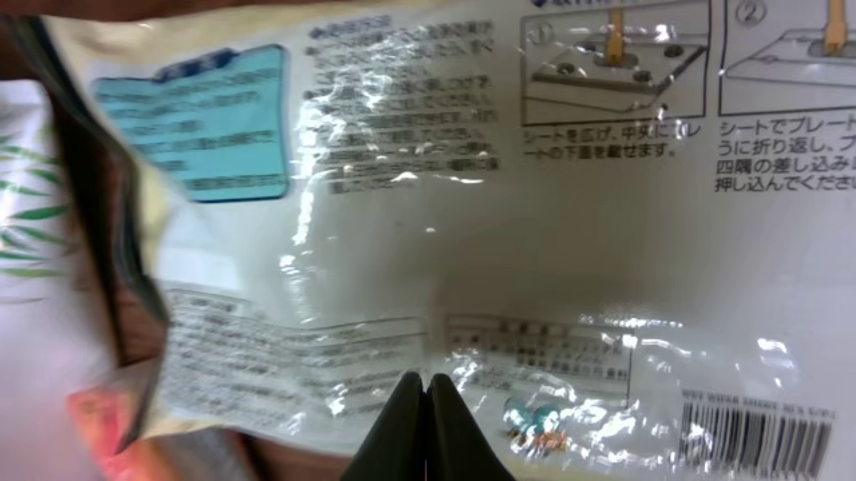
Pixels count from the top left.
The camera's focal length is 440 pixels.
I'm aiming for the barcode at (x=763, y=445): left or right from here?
Right.

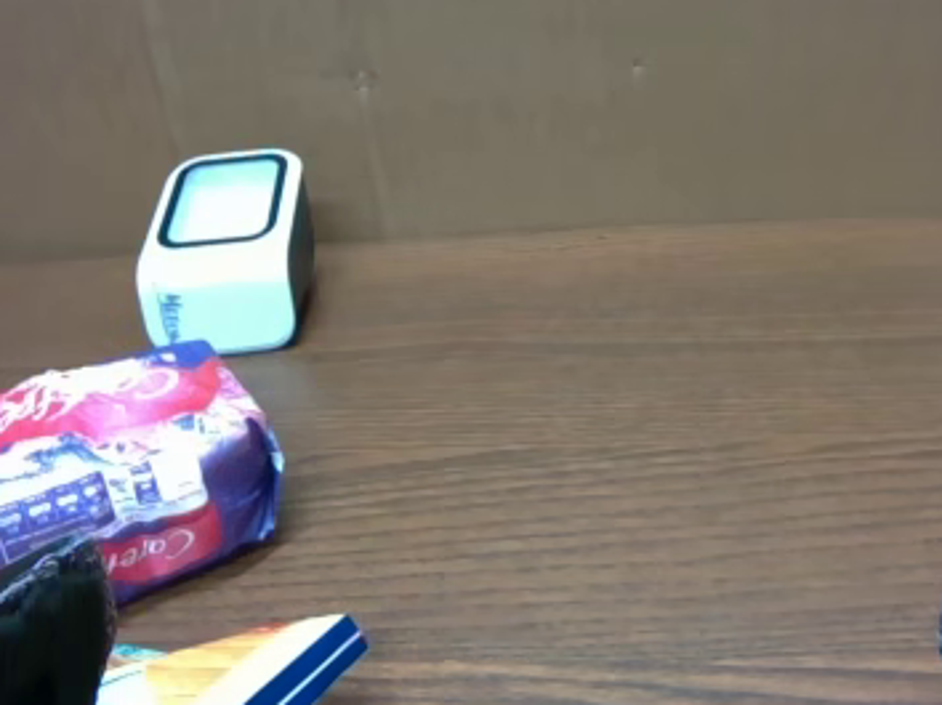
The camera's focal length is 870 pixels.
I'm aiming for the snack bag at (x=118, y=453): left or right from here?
Left.

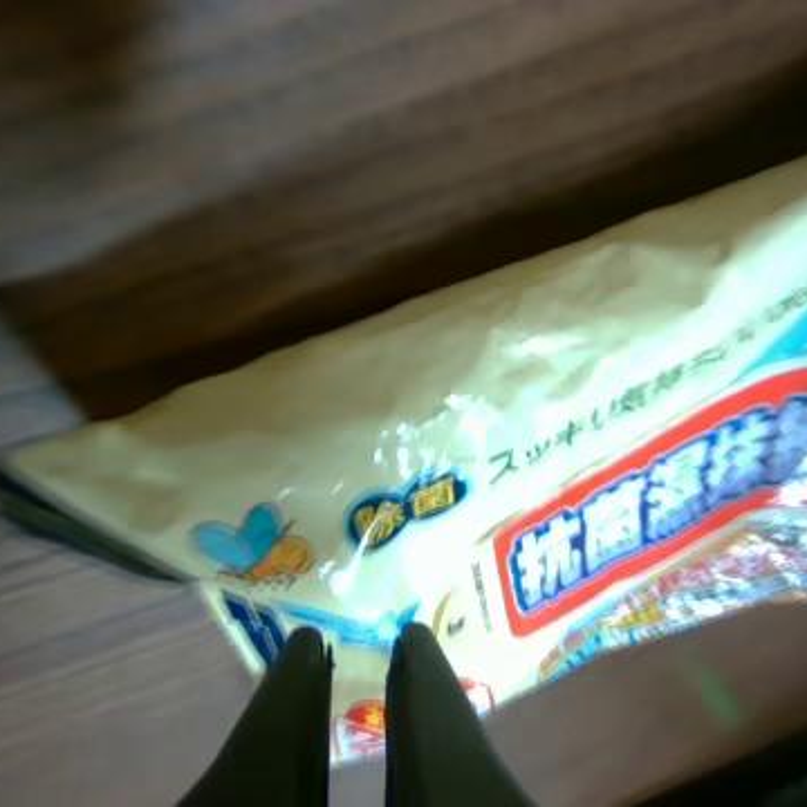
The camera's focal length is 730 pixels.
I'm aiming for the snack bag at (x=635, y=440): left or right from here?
Right.

